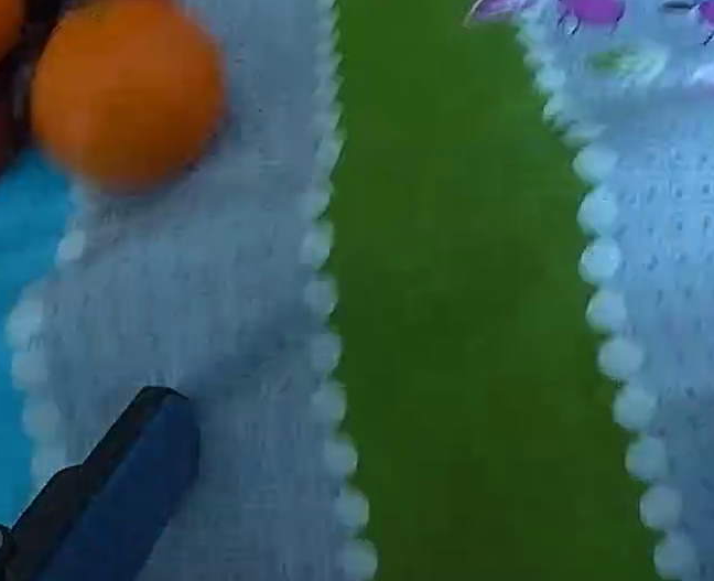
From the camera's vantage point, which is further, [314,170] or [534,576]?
[314,170]

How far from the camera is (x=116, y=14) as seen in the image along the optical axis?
0.397 feet

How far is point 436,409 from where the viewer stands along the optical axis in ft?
0.345

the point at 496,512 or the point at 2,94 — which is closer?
the point at 496,512

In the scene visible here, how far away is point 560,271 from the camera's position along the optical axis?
0.367 feet

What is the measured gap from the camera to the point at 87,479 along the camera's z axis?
0.084 metres

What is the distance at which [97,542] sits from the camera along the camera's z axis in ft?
0.258

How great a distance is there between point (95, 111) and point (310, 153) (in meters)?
0.044

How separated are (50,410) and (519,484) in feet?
0.268

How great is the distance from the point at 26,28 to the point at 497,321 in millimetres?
133

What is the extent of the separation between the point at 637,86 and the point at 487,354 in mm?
70

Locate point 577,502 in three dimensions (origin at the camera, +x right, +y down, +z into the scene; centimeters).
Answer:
(3.2, 3.3, 9.6)

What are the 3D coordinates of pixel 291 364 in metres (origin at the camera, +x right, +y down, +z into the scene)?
(-0.011, 0.012, 0.111)

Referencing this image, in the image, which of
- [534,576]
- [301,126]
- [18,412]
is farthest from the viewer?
[301,126]

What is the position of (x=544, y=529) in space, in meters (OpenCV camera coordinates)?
(0.027, 0.037, 0.095)

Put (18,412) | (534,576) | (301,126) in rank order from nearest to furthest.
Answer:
1. (534,576)
2. (18,412)
3. (301,126)

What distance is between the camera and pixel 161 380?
0.368 ft

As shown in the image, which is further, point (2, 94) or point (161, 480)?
point (2, 94)

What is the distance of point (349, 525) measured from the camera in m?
0.099

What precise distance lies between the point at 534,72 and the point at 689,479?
0.298 ft

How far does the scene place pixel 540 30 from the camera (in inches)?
5.67

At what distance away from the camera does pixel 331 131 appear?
0.137 meters

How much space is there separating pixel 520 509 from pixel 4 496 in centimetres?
8.9
